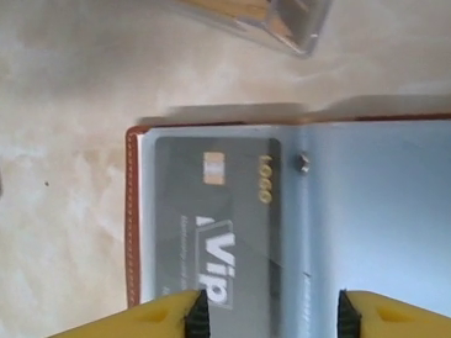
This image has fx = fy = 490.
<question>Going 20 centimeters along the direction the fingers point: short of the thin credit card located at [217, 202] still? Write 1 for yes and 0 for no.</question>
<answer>0</answer>
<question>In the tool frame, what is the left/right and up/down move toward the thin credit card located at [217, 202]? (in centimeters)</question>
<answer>1.9 centimeters left; 2.2 centimeters down</answer>
